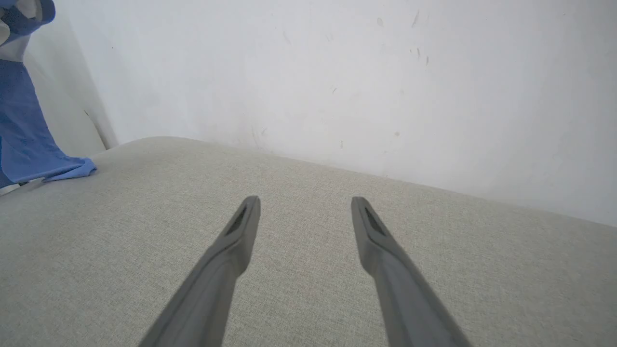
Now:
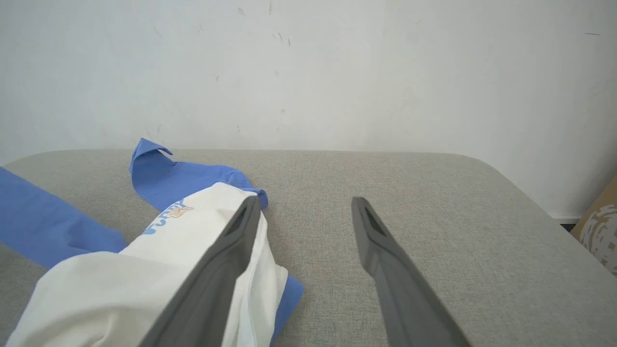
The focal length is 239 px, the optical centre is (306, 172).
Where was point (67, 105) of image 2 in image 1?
[189, 97]
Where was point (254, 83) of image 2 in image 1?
[373, 100]
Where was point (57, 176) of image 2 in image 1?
[174, 166]
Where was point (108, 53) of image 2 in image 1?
[235, 54]
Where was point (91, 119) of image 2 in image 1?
[206, 113]
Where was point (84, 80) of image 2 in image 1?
[209, 77]
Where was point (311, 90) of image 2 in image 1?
[439, 117]
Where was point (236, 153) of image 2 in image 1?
[345, 177]
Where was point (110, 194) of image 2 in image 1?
[222, 200]
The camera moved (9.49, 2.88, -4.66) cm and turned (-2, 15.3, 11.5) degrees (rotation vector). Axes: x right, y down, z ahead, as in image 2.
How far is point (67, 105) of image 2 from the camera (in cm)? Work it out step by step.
Match in image 1: (189, 97)
Lens distortion: too large to triangulate
Depth by eye ≈ 64.6 cm
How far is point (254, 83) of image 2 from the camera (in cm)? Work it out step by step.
Match in image 1: (373, 100)
Lens distortion: small
Corrected for the turn = (373, 100) rotated by (2, -15.3, -11.5) degrees = (292, 88)
Parallax in x = 292 − 254 = 38 px
Pixels from centre = 292 − 306 = -14 px
Depth = (focal length × move right − pixels from centre × move ahead) / parallax = (239 × 9.49 − (-14) × (-4.66)) / 38 = (2268.11 − 65.24) / 38 = 2202.87 / 38 = 58.0 cm
